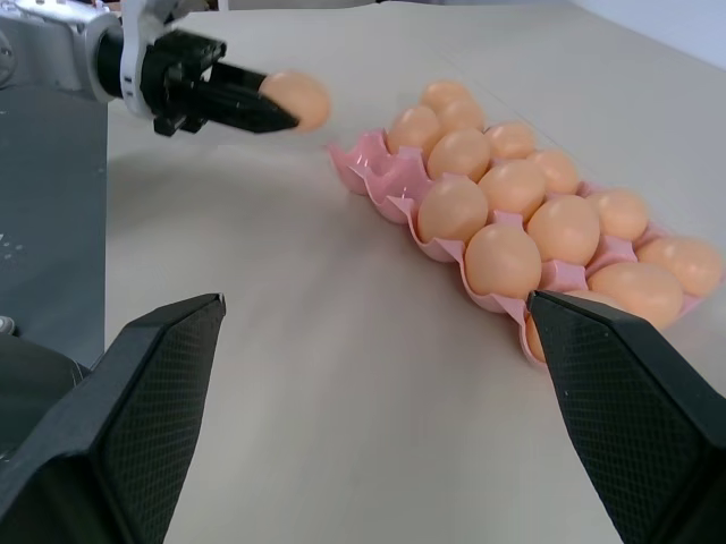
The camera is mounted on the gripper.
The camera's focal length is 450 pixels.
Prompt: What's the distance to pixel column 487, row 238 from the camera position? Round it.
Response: 9 inches

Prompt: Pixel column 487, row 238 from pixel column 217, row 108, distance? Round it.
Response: 8 inches

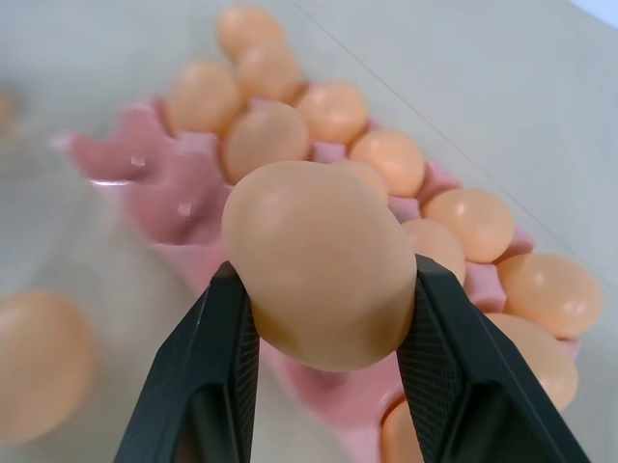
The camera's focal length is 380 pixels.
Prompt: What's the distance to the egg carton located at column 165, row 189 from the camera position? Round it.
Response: 7 inches

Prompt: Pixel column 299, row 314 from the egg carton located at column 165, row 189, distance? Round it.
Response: 5 inches

